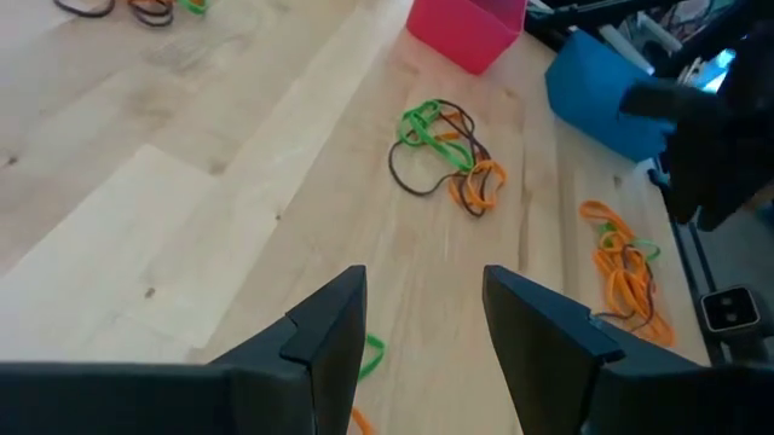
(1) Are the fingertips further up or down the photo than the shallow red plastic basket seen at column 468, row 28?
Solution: down
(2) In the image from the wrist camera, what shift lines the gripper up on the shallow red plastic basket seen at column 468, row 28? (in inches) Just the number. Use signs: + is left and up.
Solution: [-3.0, 4.3]
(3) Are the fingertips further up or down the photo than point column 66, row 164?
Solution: down
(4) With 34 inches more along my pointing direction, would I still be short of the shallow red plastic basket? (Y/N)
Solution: N
